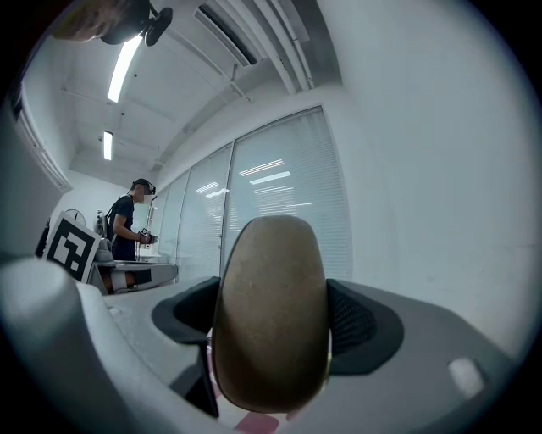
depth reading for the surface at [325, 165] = 85.4 centimetres
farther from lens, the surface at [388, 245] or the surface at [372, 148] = the surface at [372, 148]
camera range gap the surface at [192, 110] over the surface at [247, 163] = 59.6 centimetres
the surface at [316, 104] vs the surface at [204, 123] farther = the surface at [204, 123]
